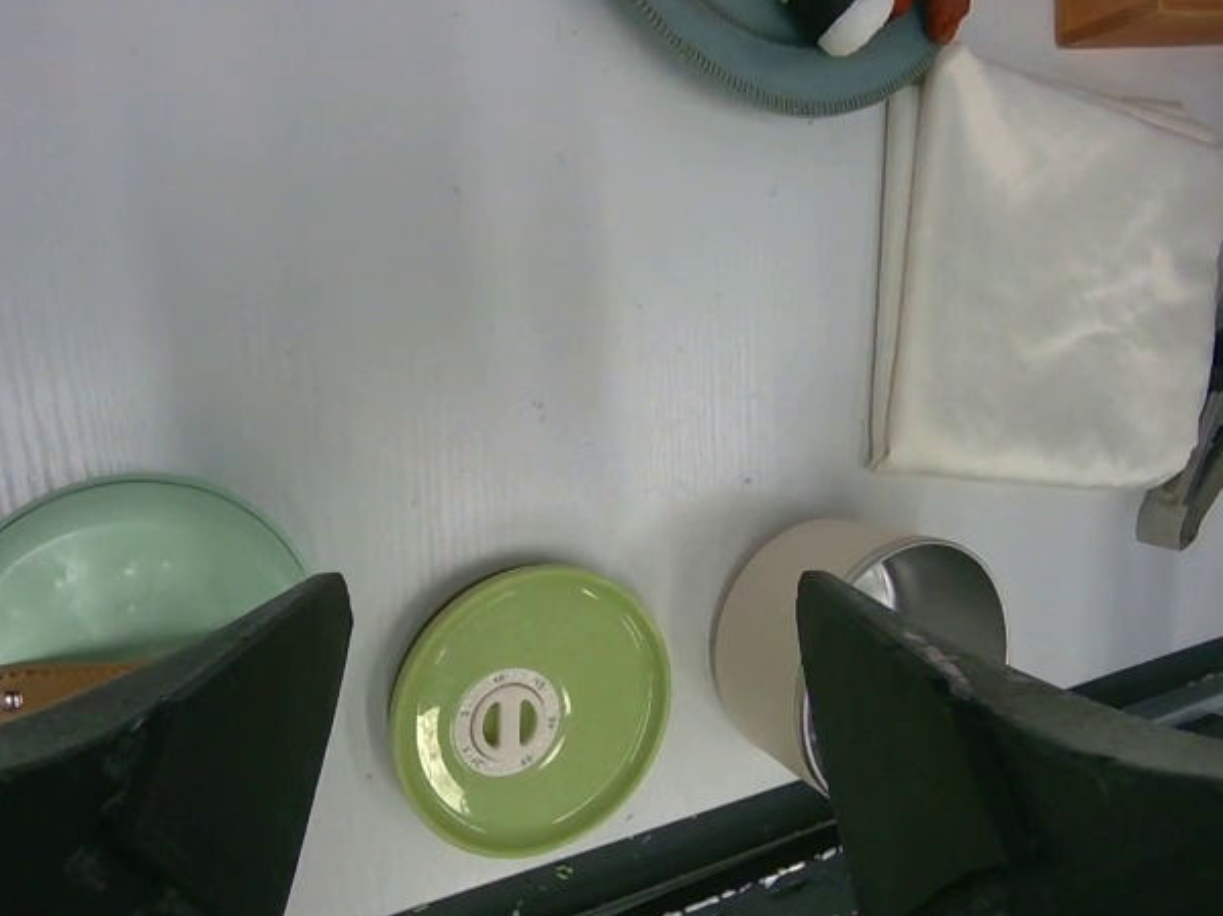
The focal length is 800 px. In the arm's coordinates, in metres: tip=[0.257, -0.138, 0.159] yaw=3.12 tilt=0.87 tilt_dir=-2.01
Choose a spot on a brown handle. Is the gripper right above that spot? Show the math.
Brown handle: at (7, 694)
Spot straight below the gripper: (390, 498)
Error right in the picture ~ -0.112 m
Error up in the picture ~ -0.044 m
Picture right, in the arm's axes = (cos(yaw), sin(yaw)) = (cos(3.12), sin(3.12)) = (-1.000, 0.022)
Picture up, in the arm's axes = (-sin(yaw), cos(yaw)) = (-0.022, -1.000)
Move = error right * picture right + error up * picture up = -0.112 * (-1.000, 0.022) + (-0.044) * (-0.022, -1.000) = (0.113, 0.042) m
Goal = tip + move = (0.257, -0.138) + (0.113, 0.042) = (0.370, -0.096) m
Length of the move = sqrt(0.113**2 + 0.042**2) = 0.121 m
Lined up (within 0.02 m)? 0.121 >= 0.02, so no
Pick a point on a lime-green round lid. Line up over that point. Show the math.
Lime-green round lid: at (530, 704)
Spot straight below the gripper: (390, 498)
Error right in the picture ~ 0.050 m
Error up in the picture ~ -0.081 m
Picture right, in the arm's axes = (cos(yaw), sin(yaw)) = (cos(3.12), sin(3.12)) = (-1.000, 0.022)
Picture up, in the arm's axes = (-sin(yaw), cos(yaw)) = (-0.022, -1.000)
Move = error right * picture right + error up * picture up = 0.050 * (-1.000, 0.022) + (-0.081) * (-0.022, -1.000) = (-0.048, 0.082) m
Goal = tip + move = (0.257, -0.138) + (-0.048, 0.082) = (0.209, -0.056) m
Length of the move = sqrt((-0.048)**2 + 0.082**2) = 0.095 m
Lined up already (within 0.02 m)? 0.095 >= 0.02, so no
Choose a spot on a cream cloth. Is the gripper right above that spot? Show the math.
Cream cloth: at (1052, 217)
Spot straight below the gripper: (390, 498)
Error right in the picture ~ 0.324 m
Error up in the picture ~ 0.123 m
Picture right, in the arm's axes = (cos(yaw), sin(yaw)) = (cos(3.12), sin(3.12)) = (-1.000, 0.022)
Picture up, in the arm's axes = (-sin(yaw), cos(yaw)) = (-0.022, -1.000)
Move = error right * picture right + error up * picture up = 0.324 * (-1.000, 0.022) + 0.123 * (-0.022, -1.000) = (-0.327, -0.116) m
Goal = tip + move = (0.257, -0.138) + (-0.327, -0.116) = (-0.070, -0.254) m
Length of the move = sqrt((-0.327)**2 + (-0.116)**2) = 0.347 m
Lined up (within 0.02 m)? 0.347 >= 0.02, so no
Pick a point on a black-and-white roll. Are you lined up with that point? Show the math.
Black-and-white roll: at (843, 23)
Spot straight below the gripper: (390, 498)
Error right in the picture ~ 0.166 m
Error up in the picture ~ 0.176 m
Picture right, in the arm's axes = (cos(yaw), sin(yaw)) = (cos(3.12), sin(3.12)) = (-1.000, 0.022)
Picture up, in the arm's axes = (-sin(yaw), cos(yaw)) = (-0.022, -1.000)
Move = error right * picture right + error up * picture up = 0.166 * (-1.000, 0.022) + 0.176 * (-0.022, -1.000) = (-0.170, -0.172) m
Goal = tip + move = (0.257, -0.138) + (-0.170, -0.172) = (0.087, -0.310) m
Length of the move = sqrt((-0.170)**2 + (-0.172)**2) = 0.242 m
Lined up (within 0.02 m)? 0.242 >= 0.02, so no
